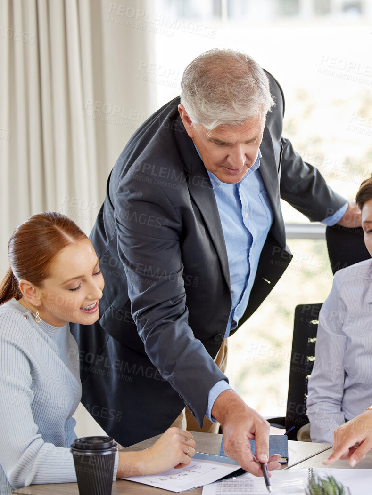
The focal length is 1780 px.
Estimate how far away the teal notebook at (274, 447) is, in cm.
336.9
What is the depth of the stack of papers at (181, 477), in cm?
323.0
